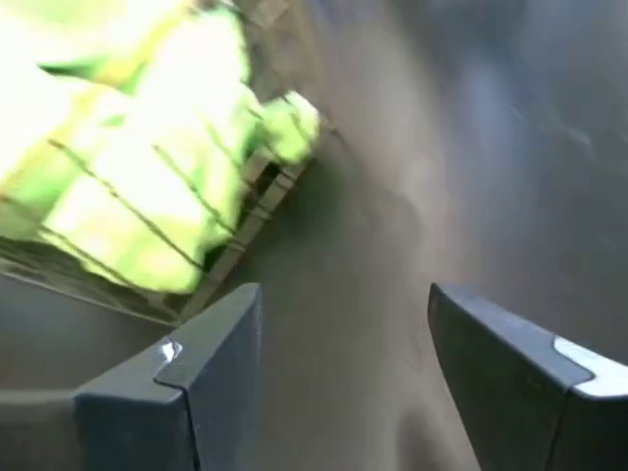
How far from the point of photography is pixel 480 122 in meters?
0.24

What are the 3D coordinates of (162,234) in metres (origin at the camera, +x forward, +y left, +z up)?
(0.199, 0.070, 0.000)

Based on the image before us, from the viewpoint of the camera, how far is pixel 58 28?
9.87 inches

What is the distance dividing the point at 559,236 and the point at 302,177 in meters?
0.15

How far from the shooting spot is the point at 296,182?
27.1 centimetres

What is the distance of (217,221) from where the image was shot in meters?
0.23

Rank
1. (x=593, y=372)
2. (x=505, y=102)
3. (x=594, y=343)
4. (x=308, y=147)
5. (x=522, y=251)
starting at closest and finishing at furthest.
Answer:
(x=593, y=372) → (x=594, y=343) → (x=522, y=251) → (x=505, y=102) → (x=308, y=147)

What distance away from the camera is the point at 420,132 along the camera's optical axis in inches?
9.90

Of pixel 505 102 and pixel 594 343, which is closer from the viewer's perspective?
pixel 594 343

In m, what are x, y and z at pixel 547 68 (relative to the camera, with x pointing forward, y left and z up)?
(0.240, -0.133, 0.095)

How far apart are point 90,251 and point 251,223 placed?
0.340ft

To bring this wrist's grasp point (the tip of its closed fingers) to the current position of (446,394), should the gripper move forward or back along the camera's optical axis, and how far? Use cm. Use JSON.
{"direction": "forward", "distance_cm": 5.3}

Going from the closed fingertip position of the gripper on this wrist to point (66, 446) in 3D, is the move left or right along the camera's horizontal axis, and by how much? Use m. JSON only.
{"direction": "left", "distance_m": 0.032}

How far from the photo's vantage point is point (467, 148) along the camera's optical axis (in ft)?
0.75

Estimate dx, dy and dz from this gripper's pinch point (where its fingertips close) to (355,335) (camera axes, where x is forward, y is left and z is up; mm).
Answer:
(84, -7, -27)

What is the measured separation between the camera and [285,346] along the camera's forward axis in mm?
204

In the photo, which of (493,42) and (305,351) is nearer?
(305,351)

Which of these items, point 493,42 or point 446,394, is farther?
point 493,42

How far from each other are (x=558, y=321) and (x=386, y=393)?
7.2 centimetres

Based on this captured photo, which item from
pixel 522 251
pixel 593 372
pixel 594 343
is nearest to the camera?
pixel 593 372

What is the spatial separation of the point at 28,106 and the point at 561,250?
25.5cm

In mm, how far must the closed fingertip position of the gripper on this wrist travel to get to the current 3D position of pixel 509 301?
95

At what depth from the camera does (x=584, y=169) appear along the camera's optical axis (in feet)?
0.64

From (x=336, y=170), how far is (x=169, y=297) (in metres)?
0.12

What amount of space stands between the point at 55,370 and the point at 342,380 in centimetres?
18.9

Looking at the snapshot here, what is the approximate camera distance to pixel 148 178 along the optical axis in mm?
192

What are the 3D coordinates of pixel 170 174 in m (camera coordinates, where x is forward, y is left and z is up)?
(0.200, 0.067, 0.028)
